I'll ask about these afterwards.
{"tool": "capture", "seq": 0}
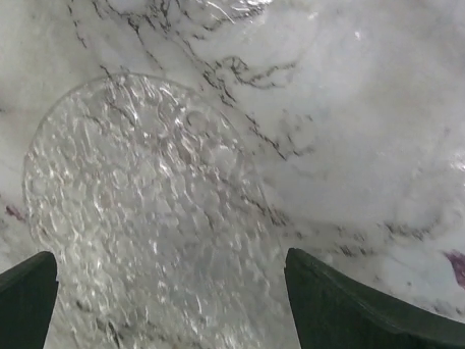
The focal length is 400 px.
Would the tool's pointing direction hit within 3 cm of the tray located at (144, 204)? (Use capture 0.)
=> Yes.
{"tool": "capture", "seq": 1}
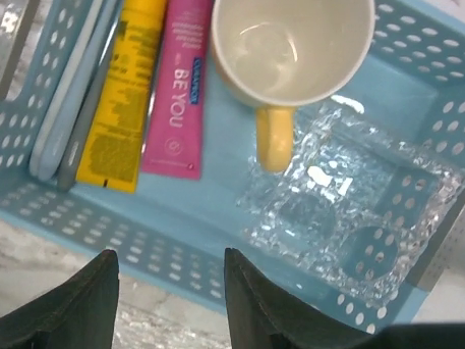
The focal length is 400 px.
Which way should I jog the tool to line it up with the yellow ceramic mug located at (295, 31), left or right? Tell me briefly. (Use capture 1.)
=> Looks like right.
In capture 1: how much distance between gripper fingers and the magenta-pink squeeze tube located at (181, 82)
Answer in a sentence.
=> That's about 16.7 cm.
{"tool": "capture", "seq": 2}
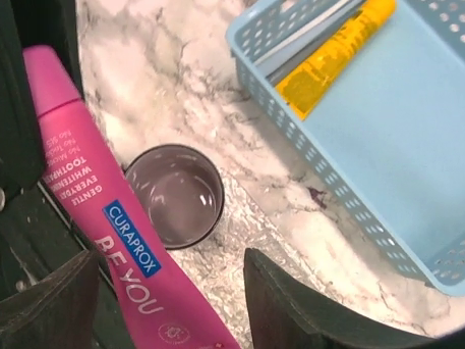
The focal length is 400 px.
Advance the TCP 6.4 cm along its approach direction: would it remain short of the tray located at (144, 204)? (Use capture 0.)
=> No.
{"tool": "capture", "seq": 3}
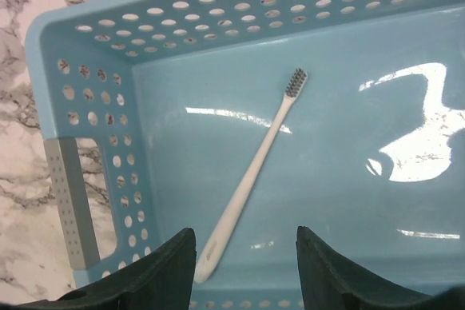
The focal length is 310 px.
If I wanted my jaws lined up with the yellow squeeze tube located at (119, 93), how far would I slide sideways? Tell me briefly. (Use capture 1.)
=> About 4.0 cm left.
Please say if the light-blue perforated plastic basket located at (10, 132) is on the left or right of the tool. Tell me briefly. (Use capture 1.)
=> left
